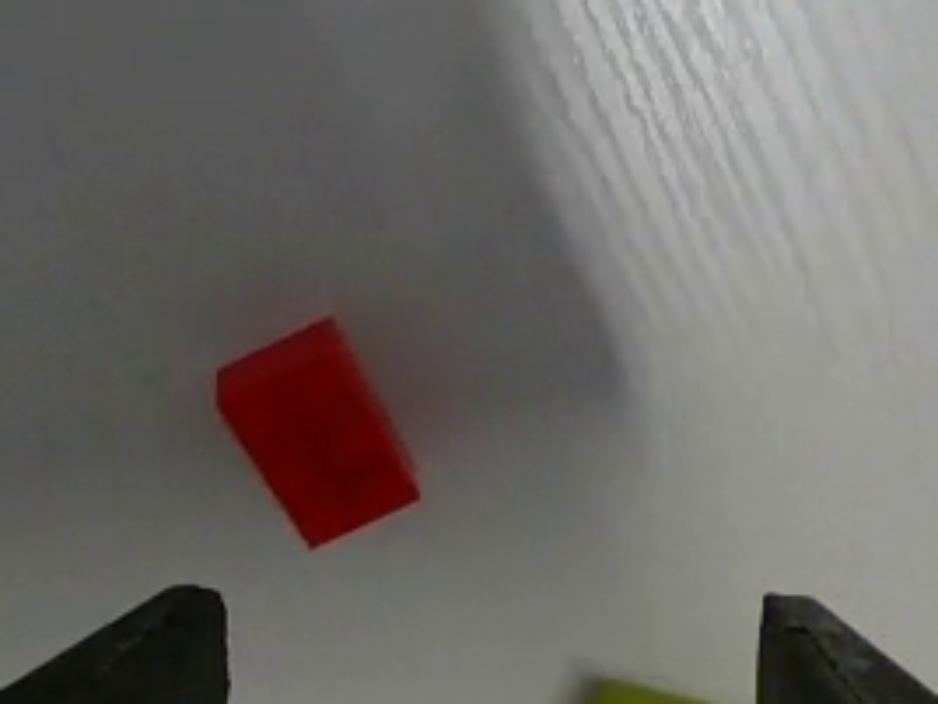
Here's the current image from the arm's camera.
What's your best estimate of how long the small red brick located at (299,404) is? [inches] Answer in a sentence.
Judging from the image, the small red brick located at (299,404) is about 1.0 inches long.
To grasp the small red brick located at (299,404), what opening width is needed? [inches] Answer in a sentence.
A grasp on the small red brick located at (299,404) requires a jaw opening of about 0.7 inches.
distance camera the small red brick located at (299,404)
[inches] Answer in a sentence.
From the viewpoint of this photo, the small red brick located at (299,404) is 6.6 inches away.
